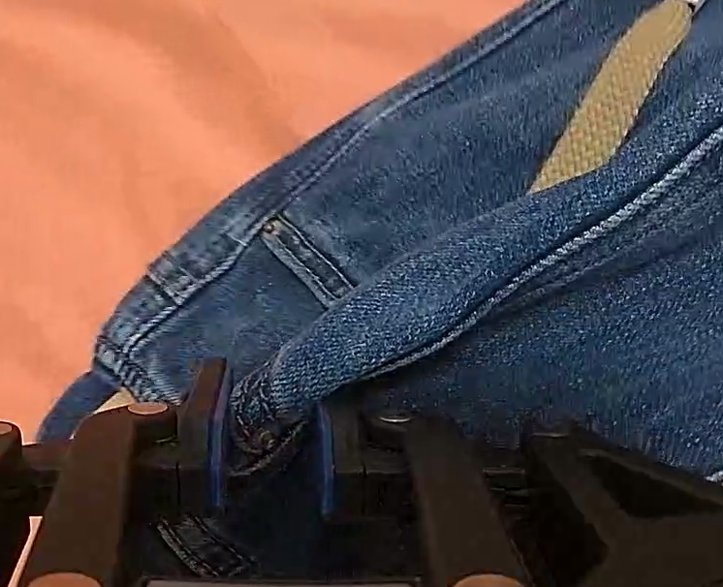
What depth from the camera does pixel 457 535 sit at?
0.247ft

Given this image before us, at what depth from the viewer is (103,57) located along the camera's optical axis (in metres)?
0.295

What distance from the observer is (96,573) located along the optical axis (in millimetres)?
64

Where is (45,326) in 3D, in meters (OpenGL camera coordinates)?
(-0.117, -0.014, -0.252)

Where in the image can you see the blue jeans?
[712,261]

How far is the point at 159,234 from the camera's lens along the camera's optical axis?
0.810 ft

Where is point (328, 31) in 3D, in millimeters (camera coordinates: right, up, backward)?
(-11, 95, -250)

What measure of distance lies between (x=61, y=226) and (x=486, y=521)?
23.6 centimetres

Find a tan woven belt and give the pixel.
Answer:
[615, 106]

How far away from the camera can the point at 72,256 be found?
26.0 cm

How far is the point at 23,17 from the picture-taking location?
1.102 ft

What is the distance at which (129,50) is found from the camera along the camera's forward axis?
0.950 ft

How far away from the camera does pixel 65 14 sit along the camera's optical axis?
0.320m
